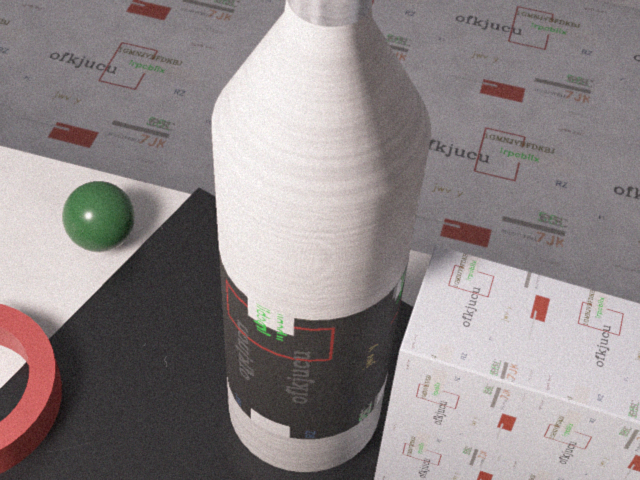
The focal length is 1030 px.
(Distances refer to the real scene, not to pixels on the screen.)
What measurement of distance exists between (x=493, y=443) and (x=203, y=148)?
1370 millimetres

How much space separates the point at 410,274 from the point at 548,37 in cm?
145.6

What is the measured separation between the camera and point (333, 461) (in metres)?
0.567

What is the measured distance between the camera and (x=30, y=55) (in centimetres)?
190.9

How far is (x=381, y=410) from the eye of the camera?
0.595 m

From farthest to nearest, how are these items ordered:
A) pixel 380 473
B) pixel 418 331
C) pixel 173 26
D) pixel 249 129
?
pixel 173 26
pixel 380 473
pixel 418 331
pixel 249 129

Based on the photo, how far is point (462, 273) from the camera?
1.508 ft

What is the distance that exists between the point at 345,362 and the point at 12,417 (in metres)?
0.197

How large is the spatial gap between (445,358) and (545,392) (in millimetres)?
43

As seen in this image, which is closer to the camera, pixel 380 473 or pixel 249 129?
pixel 249 129

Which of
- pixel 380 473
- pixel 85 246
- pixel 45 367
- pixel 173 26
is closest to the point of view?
pixel 380 473

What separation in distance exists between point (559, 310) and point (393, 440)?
10.7 centimetres

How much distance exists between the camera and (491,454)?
477 millimetres

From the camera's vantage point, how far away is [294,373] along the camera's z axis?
485mm

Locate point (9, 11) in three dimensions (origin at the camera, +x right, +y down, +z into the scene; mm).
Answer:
(-598, -440, 1980)

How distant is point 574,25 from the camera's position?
2023mm

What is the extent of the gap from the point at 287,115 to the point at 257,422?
0.220m

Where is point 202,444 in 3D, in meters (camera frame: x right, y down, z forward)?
(-0.066, 0.115, 0.578)

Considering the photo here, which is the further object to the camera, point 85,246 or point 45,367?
point 85,246

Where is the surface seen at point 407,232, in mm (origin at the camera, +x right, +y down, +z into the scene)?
(37, -3, 433)

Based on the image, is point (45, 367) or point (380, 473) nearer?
point (380, 473)

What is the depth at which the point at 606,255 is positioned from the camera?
168.0 centimetres

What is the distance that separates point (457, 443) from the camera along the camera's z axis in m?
0.480
